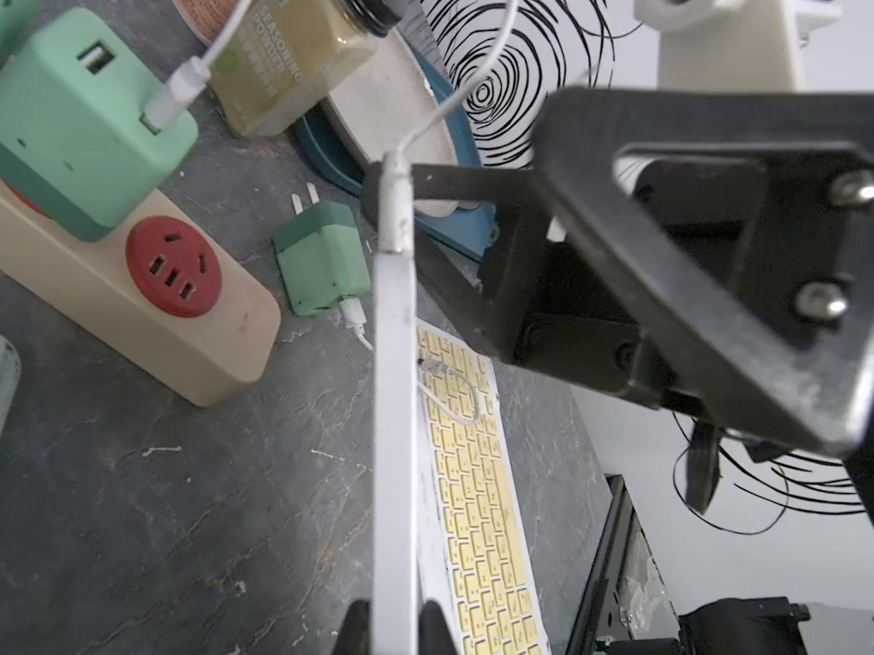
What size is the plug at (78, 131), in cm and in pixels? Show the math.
Physical size ~ 5.0 cm
Endpoints: (22, 196), (140, 61)
Apparent size = sqrt((140 - 22)**2 + (196 - 61)**2) = 179 px
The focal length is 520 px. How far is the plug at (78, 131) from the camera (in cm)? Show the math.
Distance from the camera = focal length * physical size / apparent size = 520 * 5.0 / 179 = 14.5 cm
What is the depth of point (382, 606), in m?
0.074
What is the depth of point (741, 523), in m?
0.631
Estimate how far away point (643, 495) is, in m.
0.677
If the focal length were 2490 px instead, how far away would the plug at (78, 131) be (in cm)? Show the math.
Distance from the camera = focal length * physical size / apparent size = 2490 * 5.0 / 179 = 69.6 cm
